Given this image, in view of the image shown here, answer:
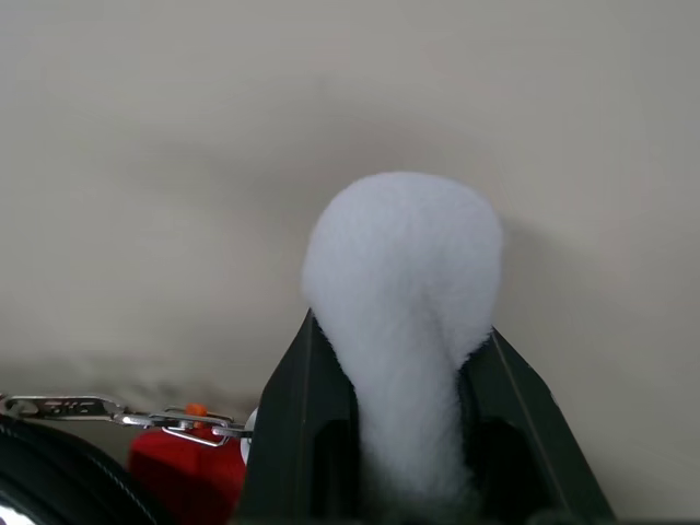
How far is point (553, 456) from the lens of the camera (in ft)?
0.187

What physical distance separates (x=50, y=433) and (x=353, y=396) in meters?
0.077

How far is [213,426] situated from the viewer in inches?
4.12

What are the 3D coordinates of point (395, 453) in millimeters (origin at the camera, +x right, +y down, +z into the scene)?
(7, 27, 61)

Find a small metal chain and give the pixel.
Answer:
[121,418]

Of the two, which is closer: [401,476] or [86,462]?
[401,476]

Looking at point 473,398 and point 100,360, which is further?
point 100,360

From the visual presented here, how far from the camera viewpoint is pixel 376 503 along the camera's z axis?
6.2cm

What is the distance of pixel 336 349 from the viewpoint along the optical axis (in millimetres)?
68

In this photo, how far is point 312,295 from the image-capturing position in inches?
2.84

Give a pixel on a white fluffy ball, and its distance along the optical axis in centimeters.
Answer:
(404,252), 6.6 centimeters

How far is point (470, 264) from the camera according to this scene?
69 millimetres

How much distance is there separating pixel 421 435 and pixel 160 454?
7.1cm

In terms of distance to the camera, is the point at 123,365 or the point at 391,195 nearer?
the point at 391,195

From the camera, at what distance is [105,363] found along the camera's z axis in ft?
0.389

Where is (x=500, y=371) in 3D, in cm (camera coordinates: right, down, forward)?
(2.4, 1.7, 6.6)

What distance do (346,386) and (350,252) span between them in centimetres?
2.0

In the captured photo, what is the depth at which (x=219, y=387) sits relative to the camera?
4.52 inches
